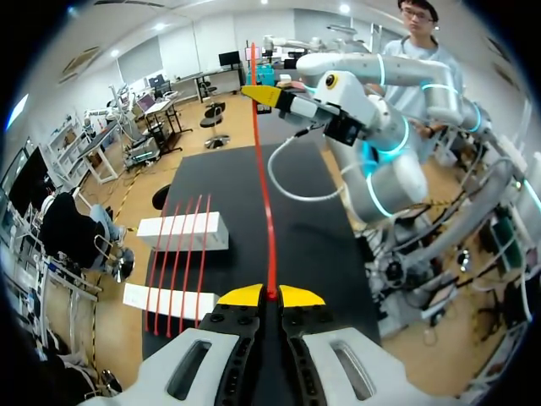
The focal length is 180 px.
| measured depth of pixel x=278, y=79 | 1643 millimetres |
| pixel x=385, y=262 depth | 1043 millimetres |
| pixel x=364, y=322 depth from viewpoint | 363 millimetres |
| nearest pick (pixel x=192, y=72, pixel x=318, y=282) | pixel x=318, y=282 |
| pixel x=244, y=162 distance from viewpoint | 767 millimetres |
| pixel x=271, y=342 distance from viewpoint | 354 millimetres |
